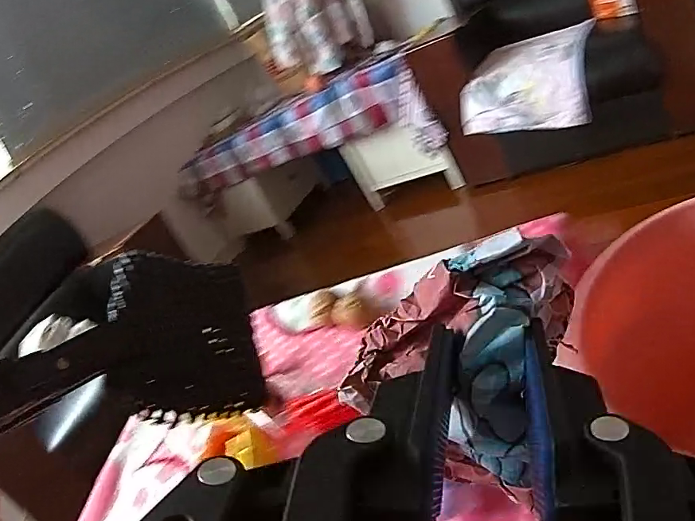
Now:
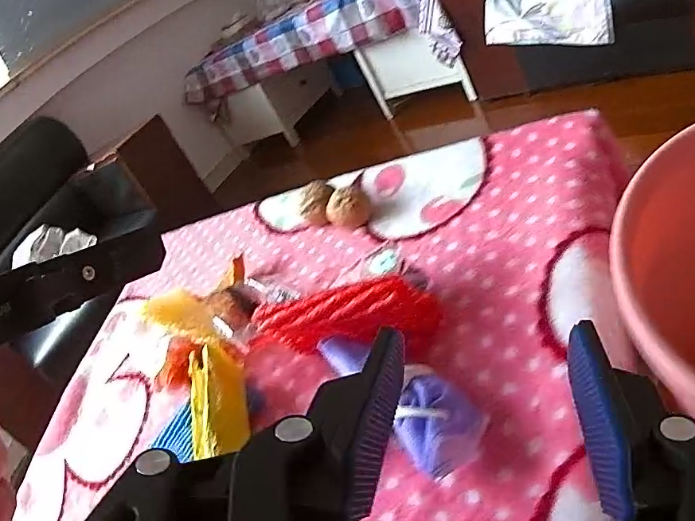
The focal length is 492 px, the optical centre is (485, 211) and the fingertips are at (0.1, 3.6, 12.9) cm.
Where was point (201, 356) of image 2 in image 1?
[239, 441]
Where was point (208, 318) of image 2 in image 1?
[242, 409]
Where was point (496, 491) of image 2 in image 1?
out of view
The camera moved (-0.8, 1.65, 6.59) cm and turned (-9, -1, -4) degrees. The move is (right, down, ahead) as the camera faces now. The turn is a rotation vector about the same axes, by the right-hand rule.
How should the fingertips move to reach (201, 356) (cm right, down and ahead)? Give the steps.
Same point in image 1: (239, 441)
Lens distortion: too large to triangulate
Depth by eye ≈ 26.3 cm
Right of the camera ≈ -17.9 cm
Down from the camera ≈ 9.2 cm
From the fingertips = (right, down, depth) − fingertips = (-17.9, 9.2, 26.3) − (0.1, 3.6, 12.9) = (-18.0, 5.6, 13.4) cm
Is that point where the fingertips would close? no
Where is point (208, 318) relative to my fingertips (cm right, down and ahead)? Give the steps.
Same point in image 1: (242, 409)
Lens distortion: too large to triangulate
Depth by eye ≈ 29.0 cm
Right of the camera ≈ -18.7 cm
Down from the camera ≈ 7.3 cm
From the fingertips = (right, down, depth) − fingertips = (-18.7, 7.3, 29.0) − (0.1, 3.6, 12.9) = (-18.8, 3.7, 16.1) cm
Is that point where the fingertips would close? no
